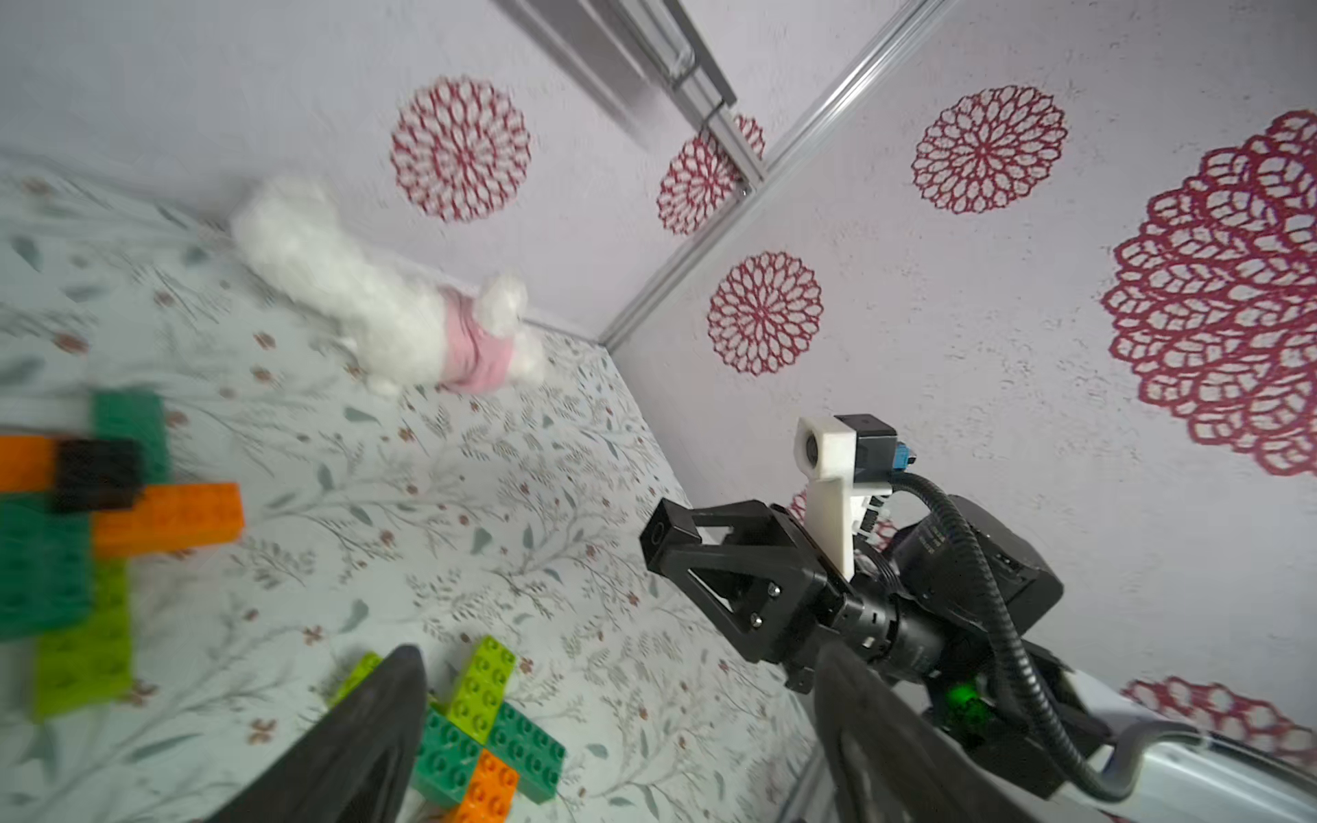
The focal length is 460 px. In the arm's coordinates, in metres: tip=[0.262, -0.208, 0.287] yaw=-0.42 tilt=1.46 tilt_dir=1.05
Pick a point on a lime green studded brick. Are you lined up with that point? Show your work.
Lime green studded brick: at (473, 710)
Going straight down, the gripper lands: below the picture
Offset right in the picture ≈ 0.093 m
Offset up in the picture ≈ 0.100 m
Picture right, in the arm's axes = (cos(yaw), sin(yaw)) = (cos(-0.42), sin(-0.42)) = (0.913, -0.408)
Picture up, in the arm's axes = (-sin(yaw), cos(yaw)) = (0.408, 0.913)
Move = offset right × picture right + offset up × picture up = 0.093 × (0.913, -0.408) + 0.100 × (0.408, 0.913) = (0.126, 0.053) m
New position = tip + move = (0.262, -0.208) + (0.126, 0.053) = (0.388, -0.155) m
Distance to move = √(0.126² + 0.053²) = 0.137 m
Lined up (within 0.02 m)? 0.137 ≥ 0.02, so no
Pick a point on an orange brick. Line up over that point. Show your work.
Orange brick: at (175, 518)
Going straight down, the gripper lands: below the picture
Offset right in the picture ≈ -0.119 m
Offset up in the picture ≈ 0.135 m
Picture right, in the arm's axes = (cos(yaw), sin(yaw)) = (cos(-0.42), sin(-0.42)) = (0.913, -0.408)
Picture up, in the arm's axes = (-sin(yaw), cos(yaw)) = (0.408, 0.913)
Move = offset right × picture right + offset up × picture up = -0.119 × (0.913, -0.408) + 0.135 × (0.408, 0.913) = (-0.054, 0.172) m
New position = tip + move = (0.262, -0.208) + (-0.054, 0.172) = (0.208, -0.036) m
Distance to move = √((-0.054)² + 0.172²) = 0.180 m
Lined up to begin with (within 0.02 m)? 0.180 ≥ 0.02, so no
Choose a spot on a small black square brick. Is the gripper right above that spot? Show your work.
Small black square brick: at (98, 467)
Going straight down, the gripper lands: below the picture
Offset right in the picture ≈ -0.158 m
Offset up in the picture ≈ 0.132 m
Picture right, in the arm's axes = (cos(yaw), sin(yaw)) = (cos(-0.42), sin(-0.42)) = (0.913, -0.408)
Picture up, in the arm's axes = (-sin(yaw), cos(yaw)) = (0.408, 0.913)
Move = offset right × picture right + offset up × picture up = -0.158 × (0.913, -0.408) + 0.132 × (0.408, 0.913) = (-0.090, 0.185) m
New position = tip + move = (0.262, -0.208) + (-0.090, 0.185) = (0.172, -0.023) m
Distance to move = √((-0.090)² + 0.185²) = 0.206 m
Lined up (within 0.02 m)? 0.206 ≥ 0.02, so no
